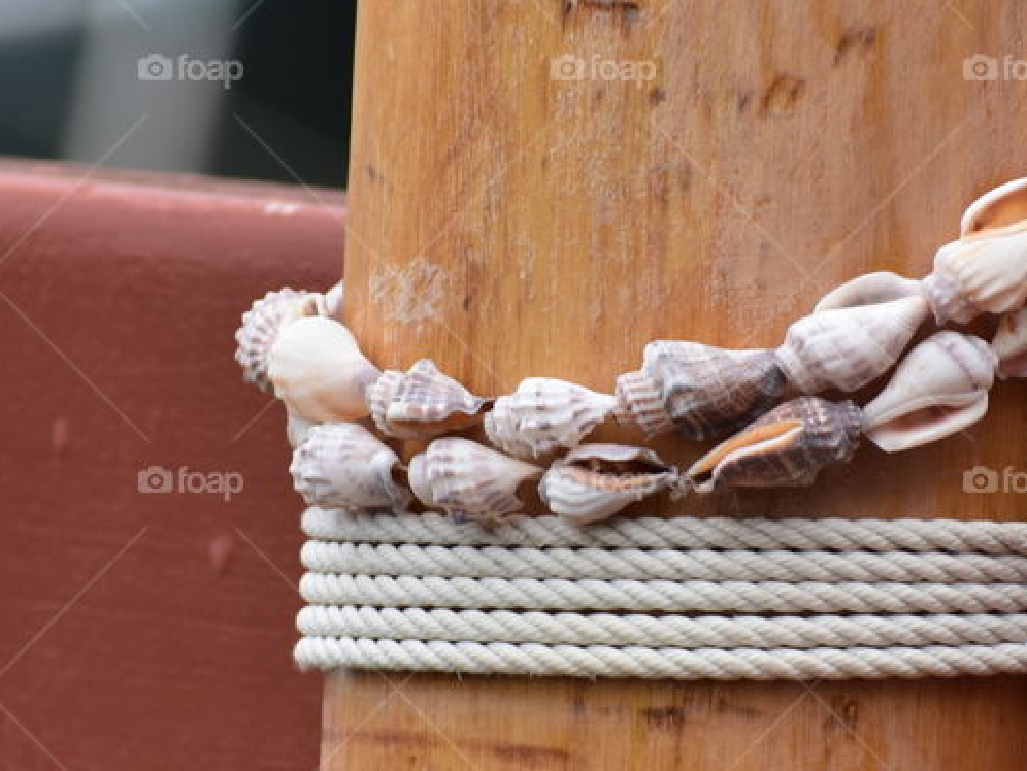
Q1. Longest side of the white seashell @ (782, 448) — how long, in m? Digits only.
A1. 0.021

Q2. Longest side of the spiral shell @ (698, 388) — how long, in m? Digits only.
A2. 0.020

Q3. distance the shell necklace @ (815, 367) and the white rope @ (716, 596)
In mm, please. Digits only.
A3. 30

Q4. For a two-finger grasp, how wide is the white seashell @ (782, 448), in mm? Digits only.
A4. 10

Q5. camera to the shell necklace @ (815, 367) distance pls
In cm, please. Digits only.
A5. 45.4

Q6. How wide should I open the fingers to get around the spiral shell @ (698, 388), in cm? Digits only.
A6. 1.1

